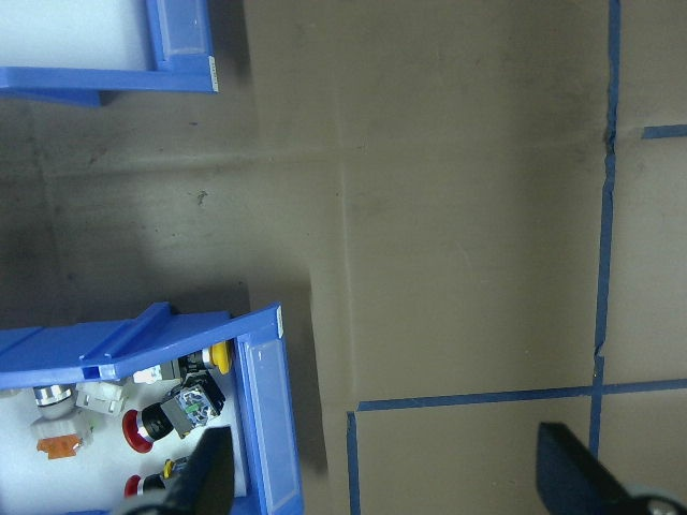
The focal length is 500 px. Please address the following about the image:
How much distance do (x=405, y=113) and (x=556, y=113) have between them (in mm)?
129

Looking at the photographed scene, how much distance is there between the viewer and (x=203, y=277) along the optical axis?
1.459 ft

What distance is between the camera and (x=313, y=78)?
16.18 inches

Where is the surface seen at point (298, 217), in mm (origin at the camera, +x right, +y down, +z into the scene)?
(-43, -35, 435)

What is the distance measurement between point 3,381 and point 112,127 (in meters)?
0.214

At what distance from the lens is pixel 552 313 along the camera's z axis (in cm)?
46.0

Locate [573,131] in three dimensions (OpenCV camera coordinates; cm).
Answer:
(19.4, -10.7, 42.5)

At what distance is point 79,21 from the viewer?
0.388 meters

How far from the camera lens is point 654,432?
0.489 metres

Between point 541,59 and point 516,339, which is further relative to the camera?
point 516,339

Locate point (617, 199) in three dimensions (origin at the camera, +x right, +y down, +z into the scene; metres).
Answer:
(0.239, -0.051, 0.438)

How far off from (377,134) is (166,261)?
0.216m

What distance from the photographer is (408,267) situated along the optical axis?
44.7 centimetres

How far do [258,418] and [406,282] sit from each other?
0.172 m

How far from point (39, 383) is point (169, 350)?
82mm

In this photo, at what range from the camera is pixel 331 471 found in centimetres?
49.0

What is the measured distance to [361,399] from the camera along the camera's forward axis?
1.555 feet

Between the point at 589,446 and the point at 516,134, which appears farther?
the point at 589,446

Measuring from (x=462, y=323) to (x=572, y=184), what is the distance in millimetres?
157

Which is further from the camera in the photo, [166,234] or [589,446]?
[589,446]

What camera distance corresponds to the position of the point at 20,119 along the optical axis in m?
0.413
